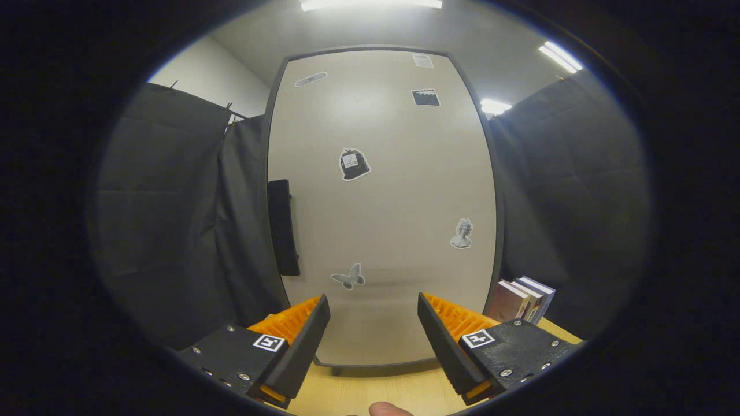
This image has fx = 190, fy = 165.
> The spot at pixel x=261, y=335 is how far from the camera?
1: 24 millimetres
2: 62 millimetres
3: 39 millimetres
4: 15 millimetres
2
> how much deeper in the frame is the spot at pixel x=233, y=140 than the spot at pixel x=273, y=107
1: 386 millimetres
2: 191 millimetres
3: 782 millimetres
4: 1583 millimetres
3
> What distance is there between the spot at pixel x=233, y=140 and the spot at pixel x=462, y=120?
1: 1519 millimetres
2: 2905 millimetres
1
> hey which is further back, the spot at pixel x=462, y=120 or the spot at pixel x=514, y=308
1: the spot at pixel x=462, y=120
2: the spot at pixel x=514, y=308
2
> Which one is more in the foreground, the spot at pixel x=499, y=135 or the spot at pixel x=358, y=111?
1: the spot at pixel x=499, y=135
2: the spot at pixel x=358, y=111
2
